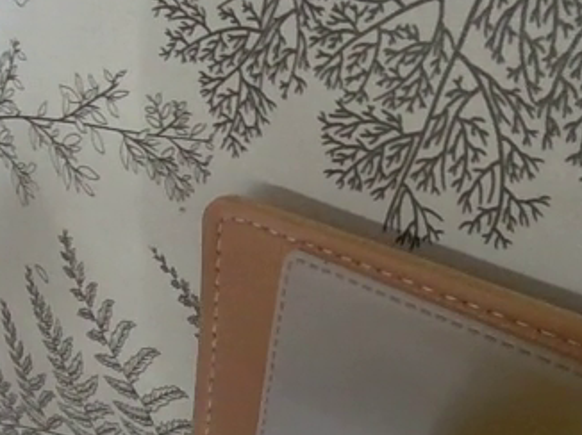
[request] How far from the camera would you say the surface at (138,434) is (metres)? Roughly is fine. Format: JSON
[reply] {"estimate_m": 0.15}
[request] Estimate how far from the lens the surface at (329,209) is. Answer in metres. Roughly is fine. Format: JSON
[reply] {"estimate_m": 0.10}
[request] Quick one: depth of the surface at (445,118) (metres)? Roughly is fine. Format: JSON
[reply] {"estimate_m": 0.09}
